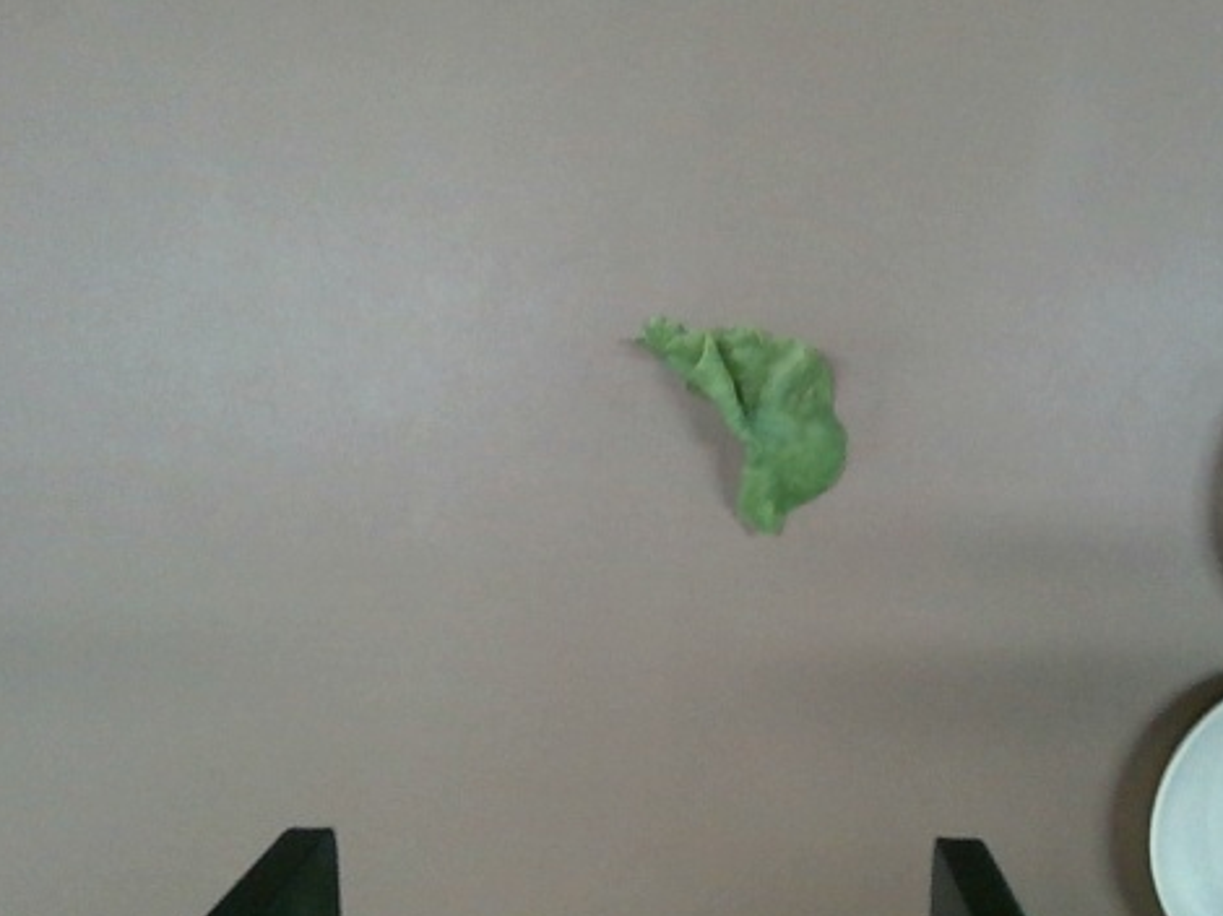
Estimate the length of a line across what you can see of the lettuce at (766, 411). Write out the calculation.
Physical span ≈ 10.6 cm
Opposite edges: (717, 328), (816, 496)
Span in pixels = √((816 - 717)² + (496 - 328)²) = 195 px
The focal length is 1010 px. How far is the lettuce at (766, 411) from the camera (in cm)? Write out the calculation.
Depth = focal length · physical span / span in pixels = 1010 · 10.6 / 195 = 54.9 cm
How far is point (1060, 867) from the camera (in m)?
0.589
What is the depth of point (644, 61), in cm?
54.6
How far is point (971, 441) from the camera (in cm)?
56.6
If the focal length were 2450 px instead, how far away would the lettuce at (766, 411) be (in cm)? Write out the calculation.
Depth = focal length · physical span / span in pixels = 2450 · 10.6 / 195 = 133.2 cm
